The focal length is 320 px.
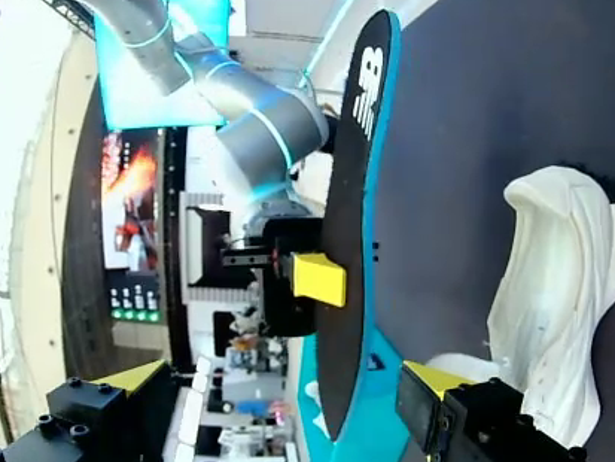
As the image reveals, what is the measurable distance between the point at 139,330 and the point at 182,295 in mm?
1346

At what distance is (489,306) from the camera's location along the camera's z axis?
0.329 metres

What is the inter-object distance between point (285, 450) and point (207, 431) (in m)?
1.717

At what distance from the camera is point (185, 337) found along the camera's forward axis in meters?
6.530

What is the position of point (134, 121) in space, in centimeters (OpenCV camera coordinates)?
(-85.8, -56.6, 135.1)

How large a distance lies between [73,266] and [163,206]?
222.7 cm

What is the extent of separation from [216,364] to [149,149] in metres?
4.926

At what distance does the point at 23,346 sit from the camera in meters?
3.414

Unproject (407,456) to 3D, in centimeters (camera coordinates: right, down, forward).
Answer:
(18.6, 39.6, 43.5)

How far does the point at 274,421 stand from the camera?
520.9 centimetres

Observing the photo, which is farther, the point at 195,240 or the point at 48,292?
the point at 195,240

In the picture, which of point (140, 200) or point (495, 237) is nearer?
point (495, 237)

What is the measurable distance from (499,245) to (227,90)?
1.434 feet

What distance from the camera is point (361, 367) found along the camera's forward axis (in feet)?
0.452

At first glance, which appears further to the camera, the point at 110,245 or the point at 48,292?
the point at 110,245

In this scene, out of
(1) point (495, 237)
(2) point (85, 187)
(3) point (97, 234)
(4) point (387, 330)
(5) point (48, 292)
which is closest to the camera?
(1) point (495, 237)

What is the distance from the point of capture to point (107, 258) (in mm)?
5821

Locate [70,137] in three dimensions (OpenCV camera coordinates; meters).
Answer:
(-4.244, -1.775, 4.360)

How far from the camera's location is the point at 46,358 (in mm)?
3849

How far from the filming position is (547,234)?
0.190 m

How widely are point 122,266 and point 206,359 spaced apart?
2871 millimetres

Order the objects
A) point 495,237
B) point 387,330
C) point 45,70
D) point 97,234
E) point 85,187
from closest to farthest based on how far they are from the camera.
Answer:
point 495,237, point 387,330, point 45,70, point 85,187, point 97,234

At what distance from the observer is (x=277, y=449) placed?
4565 mm
